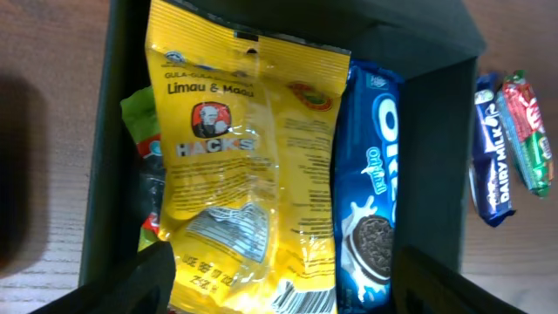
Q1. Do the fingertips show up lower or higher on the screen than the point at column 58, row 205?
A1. lower

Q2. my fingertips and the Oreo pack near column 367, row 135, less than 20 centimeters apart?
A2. yes

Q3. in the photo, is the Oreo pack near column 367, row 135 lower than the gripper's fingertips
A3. no

